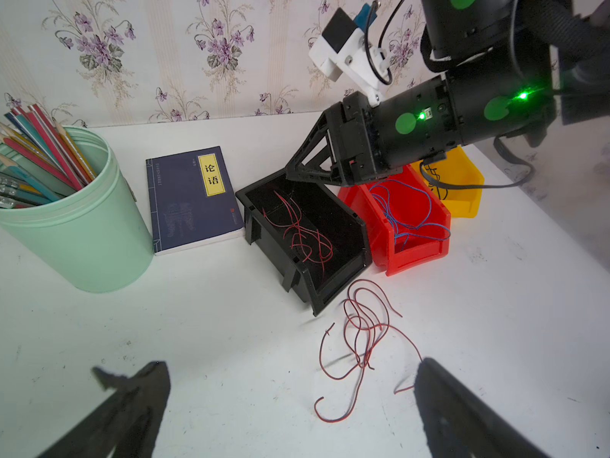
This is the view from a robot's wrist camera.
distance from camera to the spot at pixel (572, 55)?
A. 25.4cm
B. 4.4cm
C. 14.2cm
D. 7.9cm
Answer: C.
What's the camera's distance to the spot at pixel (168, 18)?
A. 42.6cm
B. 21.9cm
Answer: A.
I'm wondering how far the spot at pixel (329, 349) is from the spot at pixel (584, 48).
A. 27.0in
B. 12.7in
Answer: B.
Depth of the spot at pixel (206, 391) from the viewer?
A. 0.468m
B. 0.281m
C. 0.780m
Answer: B.
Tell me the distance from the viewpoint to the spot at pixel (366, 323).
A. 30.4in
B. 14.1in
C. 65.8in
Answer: B.
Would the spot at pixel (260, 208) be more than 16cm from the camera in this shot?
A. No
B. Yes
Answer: B.
